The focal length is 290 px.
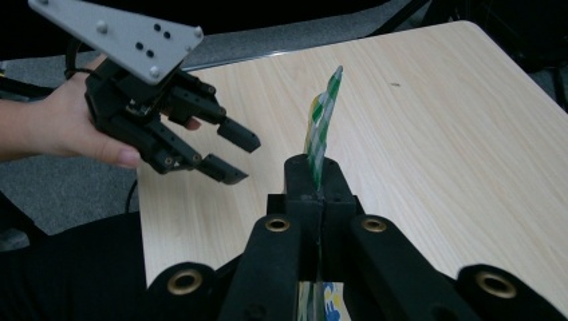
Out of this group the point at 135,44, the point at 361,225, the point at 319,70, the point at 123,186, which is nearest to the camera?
the point at 361,225

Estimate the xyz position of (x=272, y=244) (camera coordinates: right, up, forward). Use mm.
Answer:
(-2, -19, 65)

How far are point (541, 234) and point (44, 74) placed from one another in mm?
1621

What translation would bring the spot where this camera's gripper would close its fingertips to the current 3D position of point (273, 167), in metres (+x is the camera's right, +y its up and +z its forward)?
(-0.021, -0.003, 0.251)

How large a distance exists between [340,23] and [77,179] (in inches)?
50.79

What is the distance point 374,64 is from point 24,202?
1.146 metres

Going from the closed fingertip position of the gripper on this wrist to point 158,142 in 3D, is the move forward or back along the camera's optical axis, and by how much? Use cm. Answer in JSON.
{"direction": "forward", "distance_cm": 11.0}

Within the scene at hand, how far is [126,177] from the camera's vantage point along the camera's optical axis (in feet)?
3.320

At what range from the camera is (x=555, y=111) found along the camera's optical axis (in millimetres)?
425

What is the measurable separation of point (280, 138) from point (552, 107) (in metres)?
0.408

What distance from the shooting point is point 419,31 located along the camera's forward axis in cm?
50.6

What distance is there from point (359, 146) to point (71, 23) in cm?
31.8

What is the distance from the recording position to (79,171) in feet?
3.323

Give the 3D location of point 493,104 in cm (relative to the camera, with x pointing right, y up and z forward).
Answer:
(31.1, 8.2, 42.8)

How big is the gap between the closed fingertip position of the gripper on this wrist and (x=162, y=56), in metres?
0.129

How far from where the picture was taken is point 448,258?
315mm

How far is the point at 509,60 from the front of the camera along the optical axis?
0.477 metres

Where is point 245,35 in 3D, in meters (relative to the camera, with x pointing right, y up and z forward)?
(-0.171, 0.566, 1.317)

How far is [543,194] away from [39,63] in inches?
66.11

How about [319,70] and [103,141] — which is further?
[319,70]

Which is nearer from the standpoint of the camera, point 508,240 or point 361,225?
point 361,225

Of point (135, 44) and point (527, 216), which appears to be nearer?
point (135, 44)

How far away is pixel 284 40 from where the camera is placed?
1314mm

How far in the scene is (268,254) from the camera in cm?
6.1

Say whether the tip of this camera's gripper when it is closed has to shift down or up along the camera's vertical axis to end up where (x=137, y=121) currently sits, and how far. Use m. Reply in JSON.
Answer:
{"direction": "up", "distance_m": 0.036}

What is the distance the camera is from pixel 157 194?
34.0 centimetres

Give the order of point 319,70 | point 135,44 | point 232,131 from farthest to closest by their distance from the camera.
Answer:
point 319,70 > point 232,131 > point 135,44
